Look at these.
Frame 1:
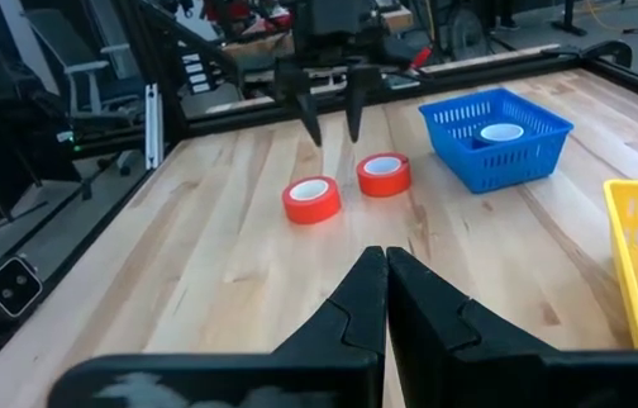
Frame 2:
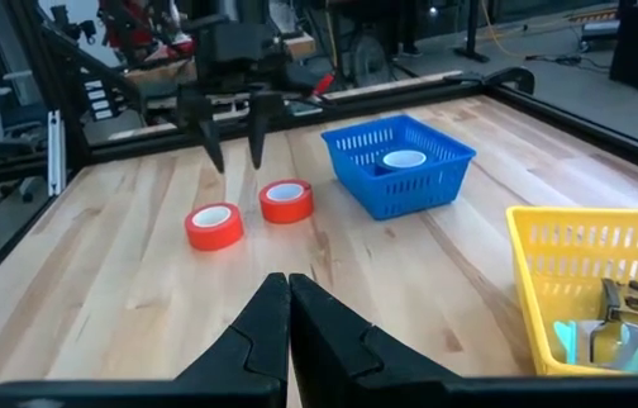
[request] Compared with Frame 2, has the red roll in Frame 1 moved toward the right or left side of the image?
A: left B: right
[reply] B: right
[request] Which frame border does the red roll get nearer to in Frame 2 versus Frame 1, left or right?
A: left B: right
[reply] A: left
